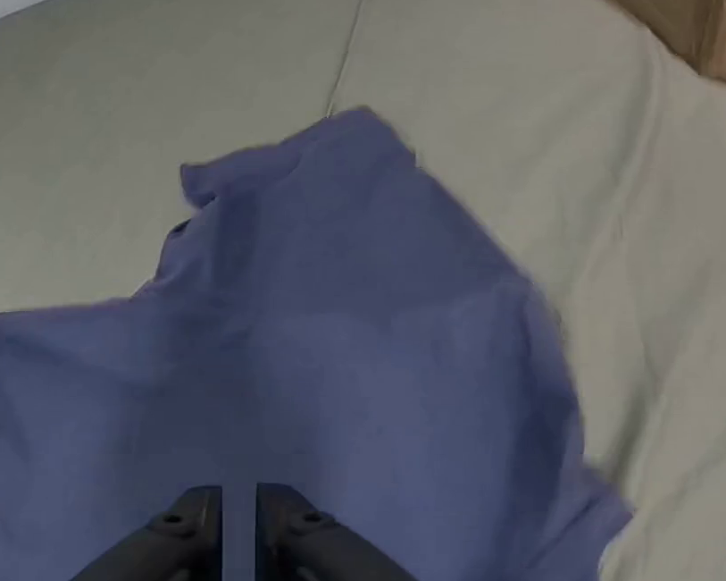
In terms of distance to the camera, between point (532, 458) and point (88, 319) the larger belongs to point (88, 319).
In terms of distance to the camera, between point (118, 427) and point (292, 4) the larger belongs to point (292, 4).
In terms of distance to the camera, between point (168, 20) and point (326, 366) the larger belongs to point (168, 20).
Point (194, 401) is at a depth of 24.2 cm.
The estimated distance from point (292, 4) to point (118, 427) is 53.5 cm.
The actual distance between point (326, 366) and point (194, 401) is close to 6.9 cm.
